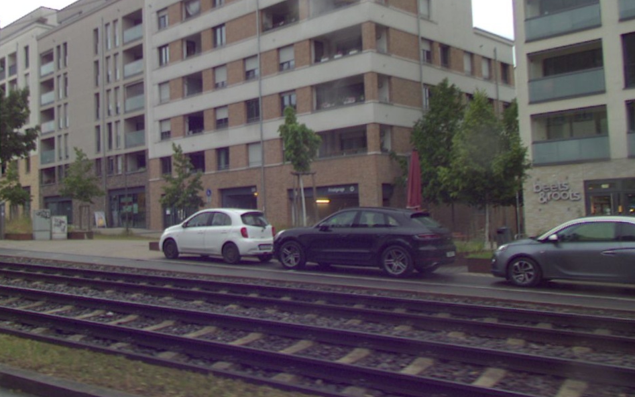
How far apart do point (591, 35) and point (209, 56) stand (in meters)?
25.3

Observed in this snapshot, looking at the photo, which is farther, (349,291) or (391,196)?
(391,196)

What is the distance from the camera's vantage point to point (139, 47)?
55.0 meters

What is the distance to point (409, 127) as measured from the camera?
41.6 m

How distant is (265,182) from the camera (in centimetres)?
4399

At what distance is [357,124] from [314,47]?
5.46 metres

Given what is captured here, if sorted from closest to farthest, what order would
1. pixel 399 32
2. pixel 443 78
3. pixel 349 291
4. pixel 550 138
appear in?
pixel 349 291 → pixel 550 138 → pixel 399 32 → pixel 443 78

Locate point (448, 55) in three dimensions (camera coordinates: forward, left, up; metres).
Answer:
(46.30, -8.41, 9.24)

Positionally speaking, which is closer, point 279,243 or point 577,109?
point 279,243

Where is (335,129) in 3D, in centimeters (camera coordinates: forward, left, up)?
(4294, -102, 425)

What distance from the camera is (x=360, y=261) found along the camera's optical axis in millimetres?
16469

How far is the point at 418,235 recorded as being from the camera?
51.4 ft

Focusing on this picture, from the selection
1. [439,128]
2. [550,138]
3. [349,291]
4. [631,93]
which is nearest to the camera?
[349,291]

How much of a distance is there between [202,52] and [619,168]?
93.1 feet

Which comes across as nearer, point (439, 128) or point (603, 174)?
point (603, 174)

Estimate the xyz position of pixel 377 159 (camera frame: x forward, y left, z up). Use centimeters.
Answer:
(3877, -324, 210)

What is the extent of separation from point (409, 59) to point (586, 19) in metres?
11.9

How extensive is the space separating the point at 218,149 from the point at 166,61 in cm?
938

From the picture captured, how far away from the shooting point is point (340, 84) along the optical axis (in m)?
42.8

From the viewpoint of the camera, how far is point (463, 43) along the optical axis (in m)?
47.5

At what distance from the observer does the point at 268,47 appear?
43.7 metres

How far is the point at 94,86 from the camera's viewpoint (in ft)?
188

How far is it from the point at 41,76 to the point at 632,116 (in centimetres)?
5254
